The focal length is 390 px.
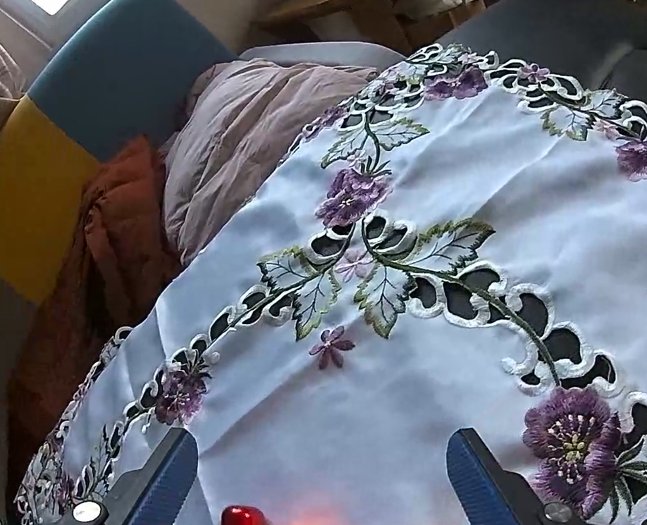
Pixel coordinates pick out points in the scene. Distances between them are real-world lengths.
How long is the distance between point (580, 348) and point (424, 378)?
85mm

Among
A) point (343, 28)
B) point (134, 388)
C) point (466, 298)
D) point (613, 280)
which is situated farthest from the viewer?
point (343, 28)

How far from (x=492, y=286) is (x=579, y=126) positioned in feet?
0.482

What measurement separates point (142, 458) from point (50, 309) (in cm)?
59.8

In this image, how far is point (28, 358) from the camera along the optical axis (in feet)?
2.140

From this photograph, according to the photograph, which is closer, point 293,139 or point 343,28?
point 293,139

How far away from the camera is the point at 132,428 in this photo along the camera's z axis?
11.99 inches

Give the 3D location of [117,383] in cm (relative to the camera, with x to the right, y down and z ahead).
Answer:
(-22.2, 12.2, 35.9)

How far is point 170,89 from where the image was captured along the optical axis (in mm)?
761

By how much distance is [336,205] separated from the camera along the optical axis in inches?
12.27

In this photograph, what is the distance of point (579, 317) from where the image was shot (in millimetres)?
162

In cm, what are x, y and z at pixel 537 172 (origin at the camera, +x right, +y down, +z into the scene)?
(13.8, -6.4, 22.2)

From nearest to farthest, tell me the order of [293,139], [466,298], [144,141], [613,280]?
[613,280] < [466,298] < [293,139] < [144,141]

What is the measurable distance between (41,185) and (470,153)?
0.870m

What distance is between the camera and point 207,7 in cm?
95.1

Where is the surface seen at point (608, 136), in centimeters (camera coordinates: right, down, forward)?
(19.3, -9.6, 20.5)

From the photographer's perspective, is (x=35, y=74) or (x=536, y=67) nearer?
(x=536, y=67)

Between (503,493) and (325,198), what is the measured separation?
0.278 meters

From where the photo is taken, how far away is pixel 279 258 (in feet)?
1.023

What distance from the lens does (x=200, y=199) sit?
0.506 meters

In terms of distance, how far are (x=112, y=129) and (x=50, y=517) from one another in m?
0.752

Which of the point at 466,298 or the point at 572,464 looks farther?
the point at 466,298

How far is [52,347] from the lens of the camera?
0.631 m
